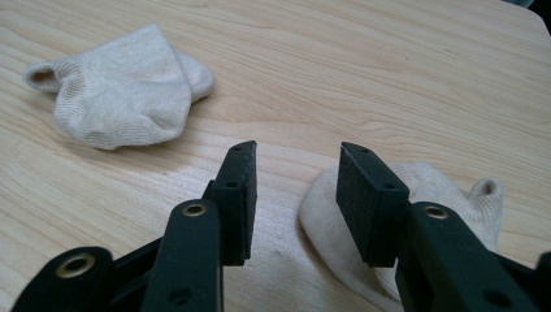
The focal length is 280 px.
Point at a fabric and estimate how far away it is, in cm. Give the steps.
Location: (129, 85)
Opposite edges: (54, 118), (206, 66)
Size in the image = √((206 - 54)² + (118 - 66)²) = 161 px
True size ≈ 9.2 cm
Depth = focal length · true size / size in the image = 280 · 9.2 / 161 = 16.0 cm
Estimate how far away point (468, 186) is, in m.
0.174
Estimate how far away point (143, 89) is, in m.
0.154
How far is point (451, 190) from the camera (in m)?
0.137
